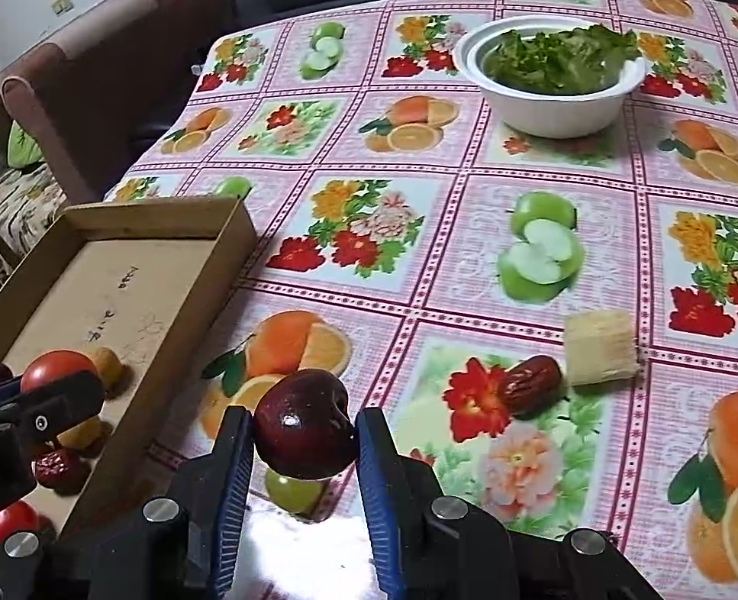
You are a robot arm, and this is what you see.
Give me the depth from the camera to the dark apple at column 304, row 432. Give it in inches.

4.1

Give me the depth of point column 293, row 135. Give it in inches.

15.9

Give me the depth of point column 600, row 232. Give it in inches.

9.8

